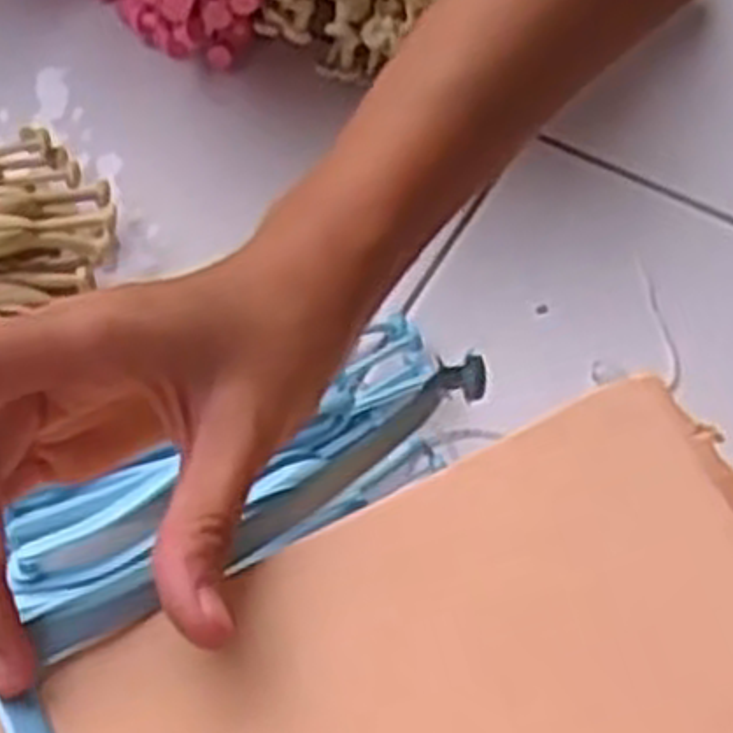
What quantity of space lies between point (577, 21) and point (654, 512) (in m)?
0.130

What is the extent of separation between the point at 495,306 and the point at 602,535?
1.046ft

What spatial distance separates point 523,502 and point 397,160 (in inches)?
3.65

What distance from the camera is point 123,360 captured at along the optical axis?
0.284 m

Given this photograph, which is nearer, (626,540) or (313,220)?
(626,540)

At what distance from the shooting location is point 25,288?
1.901 ft

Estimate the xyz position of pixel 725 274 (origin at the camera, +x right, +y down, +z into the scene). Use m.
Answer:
(0.160, -0.041, 0.634)

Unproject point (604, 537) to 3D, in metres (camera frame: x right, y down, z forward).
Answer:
(0.051, 0.038, 0.302)

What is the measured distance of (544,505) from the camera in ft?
0.996

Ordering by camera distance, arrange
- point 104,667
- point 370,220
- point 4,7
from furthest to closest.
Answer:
point 4,7 > point 370,220 > point 104,667

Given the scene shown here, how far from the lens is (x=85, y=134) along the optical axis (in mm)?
792

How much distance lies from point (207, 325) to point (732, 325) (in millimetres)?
380

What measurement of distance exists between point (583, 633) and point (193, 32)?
0.404m

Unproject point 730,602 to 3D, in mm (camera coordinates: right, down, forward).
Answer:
(76, 50, 297)

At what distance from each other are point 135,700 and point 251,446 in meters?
0.060

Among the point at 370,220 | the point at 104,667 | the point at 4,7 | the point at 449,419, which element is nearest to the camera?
the point at 104,667

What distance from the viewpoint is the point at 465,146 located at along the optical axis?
0.346 meters

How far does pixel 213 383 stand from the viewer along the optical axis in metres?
0.294

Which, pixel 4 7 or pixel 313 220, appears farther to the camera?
pixel 4 7

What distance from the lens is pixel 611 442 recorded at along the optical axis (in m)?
0.310

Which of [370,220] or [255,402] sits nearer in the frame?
[255,402]

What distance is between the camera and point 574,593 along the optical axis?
11.68 inches

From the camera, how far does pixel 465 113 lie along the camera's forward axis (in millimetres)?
343
